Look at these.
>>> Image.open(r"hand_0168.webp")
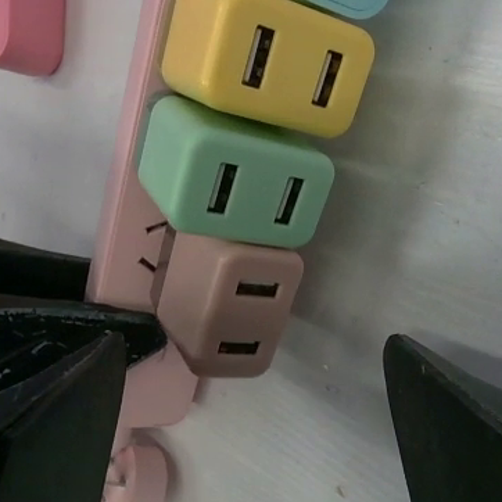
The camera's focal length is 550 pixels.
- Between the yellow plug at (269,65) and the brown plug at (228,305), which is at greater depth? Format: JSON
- {"value": "brown plug"}
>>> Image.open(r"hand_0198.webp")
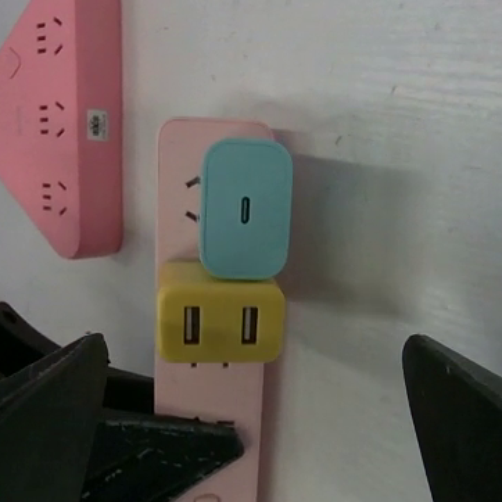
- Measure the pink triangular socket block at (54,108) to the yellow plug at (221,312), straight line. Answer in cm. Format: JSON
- {"value_cm": 18.3}
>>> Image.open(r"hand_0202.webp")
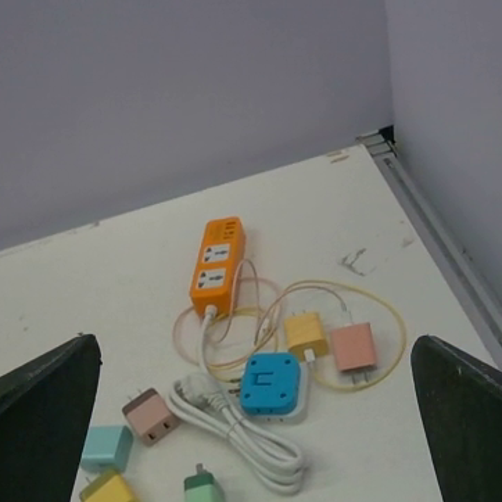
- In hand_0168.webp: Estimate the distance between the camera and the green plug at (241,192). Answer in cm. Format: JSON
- {"value_cm": 12.8}
